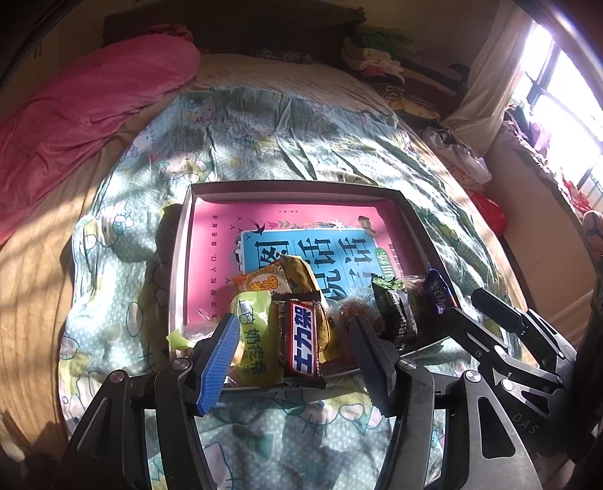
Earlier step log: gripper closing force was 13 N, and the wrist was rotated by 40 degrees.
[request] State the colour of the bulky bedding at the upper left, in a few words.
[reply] Deep pink
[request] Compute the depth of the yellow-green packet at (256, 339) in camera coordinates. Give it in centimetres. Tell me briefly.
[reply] It's about 17cm away.
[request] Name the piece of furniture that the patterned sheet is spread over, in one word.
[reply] Bed
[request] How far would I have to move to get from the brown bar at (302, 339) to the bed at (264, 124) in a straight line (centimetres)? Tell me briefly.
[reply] Somewhere around 44cm.
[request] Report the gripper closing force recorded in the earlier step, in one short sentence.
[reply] The gripper closing force was 13 N.
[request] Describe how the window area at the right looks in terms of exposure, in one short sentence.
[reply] The window is overexposed and looks washed out by bright daylight.
